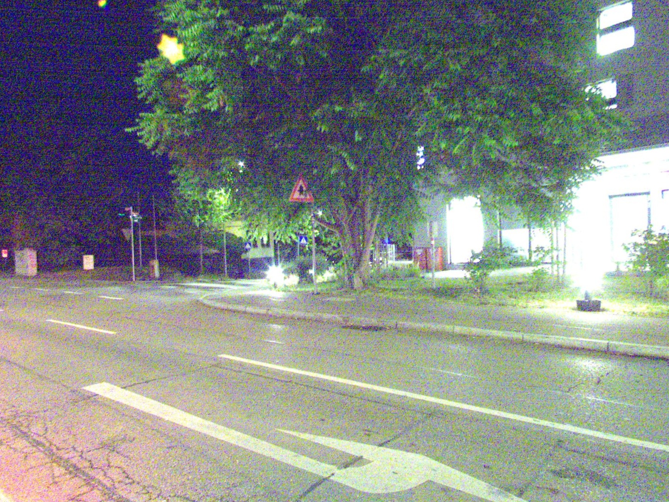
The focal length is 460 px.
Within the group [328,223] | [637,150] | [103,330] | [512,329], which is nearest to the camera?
[512,329]

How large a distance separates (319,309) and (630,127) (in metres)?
7.17

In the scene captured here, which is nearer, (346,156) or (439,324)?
(439,324)

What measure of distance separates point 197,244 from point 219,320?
2983cm

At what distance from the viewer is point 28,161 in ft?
94.7

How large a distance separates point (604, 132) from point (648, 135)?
11306 millimetres

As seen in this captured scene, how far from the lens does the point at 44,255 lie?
95.0 ft

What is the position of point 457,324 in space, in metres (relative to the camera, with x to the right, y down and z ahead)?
(2.11, 1.22, 7.95)

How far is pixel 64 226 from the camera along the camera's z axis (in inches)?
1119

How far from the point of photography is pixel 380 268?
56.5 feet

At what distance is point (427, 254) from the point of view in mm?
24880

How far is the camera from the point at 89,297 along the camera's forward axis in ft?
51.3

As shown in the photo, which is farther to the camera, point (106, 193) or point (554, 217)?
point (106, 193)

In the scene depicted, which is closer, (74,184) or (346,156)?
(346,156)

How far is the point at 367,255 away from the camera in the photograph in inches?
504

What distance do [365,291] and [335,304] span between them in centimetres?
225

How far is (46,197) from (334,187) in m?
24.8

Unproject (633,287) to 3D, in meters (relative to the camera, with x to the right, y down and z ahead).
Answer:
(7.62, 0.90, 11.96)

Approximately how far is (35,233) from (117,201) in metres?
5.23

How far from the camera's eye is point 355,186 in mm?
12458

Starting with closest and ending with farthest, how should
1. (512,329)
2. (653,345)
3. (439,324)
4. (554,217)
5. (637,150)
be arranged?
(653,345) < (512,329) < (439,324) < (554,217) < (637,150)

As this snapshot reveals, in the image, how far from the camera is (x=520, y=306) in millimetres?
9400

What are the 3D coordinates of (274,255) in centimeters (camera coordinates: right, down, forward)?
(-662, 45, 5072)
